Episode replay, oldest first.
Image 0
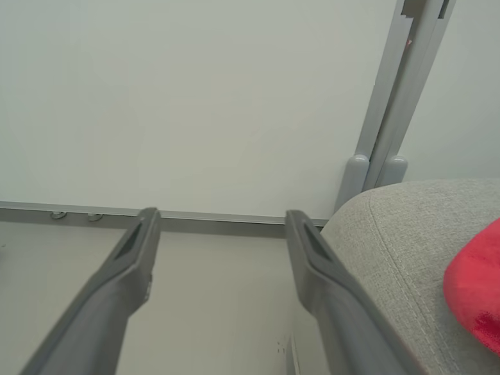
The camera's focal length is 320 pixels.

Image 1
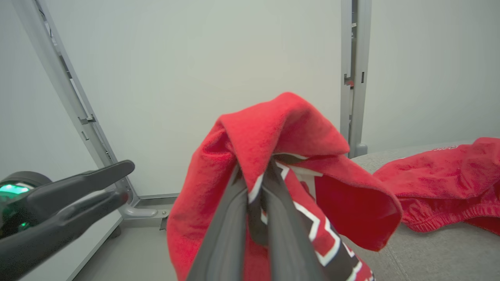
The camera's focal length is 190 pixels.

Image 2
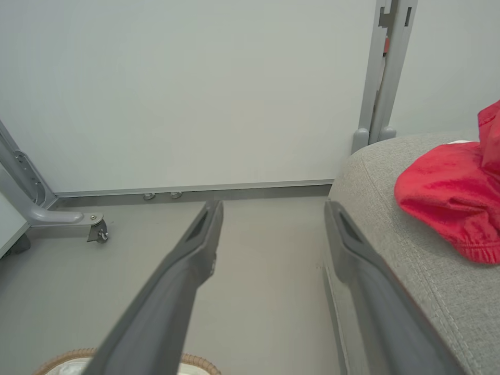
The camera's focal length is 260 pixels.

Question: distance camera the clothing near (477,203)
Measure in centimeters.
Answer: 19.1 cm.

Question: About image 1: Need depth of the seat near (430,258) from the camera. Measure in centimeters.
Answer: 23.2 cm.

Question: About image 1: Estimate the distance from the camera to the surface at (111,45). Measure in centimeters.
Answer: 63.5 cm.

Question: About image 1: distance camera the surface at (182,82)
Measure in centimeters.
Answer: 68.1 cm.

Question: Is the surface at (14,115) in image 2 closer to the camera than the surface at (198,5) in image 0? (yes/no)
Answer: No.

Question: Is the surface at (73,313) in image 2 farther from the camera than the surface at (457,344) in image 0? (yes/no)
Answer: Yes.

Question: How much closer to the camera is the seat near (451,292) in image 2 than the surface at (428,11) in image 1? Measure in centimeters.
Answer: 33.3 cm.

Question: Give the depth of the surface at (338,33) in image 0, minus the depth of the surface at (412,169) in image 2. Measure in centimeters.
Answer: 22.7 cm.

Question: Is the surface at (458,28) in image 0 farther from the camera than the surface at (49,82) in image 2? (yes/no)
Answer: No.

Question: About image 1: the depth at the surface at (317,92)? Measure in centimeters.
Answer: 66.3 cm.

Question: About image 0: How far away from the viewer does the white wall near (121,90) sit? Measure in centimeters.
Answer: 52.7 cm.

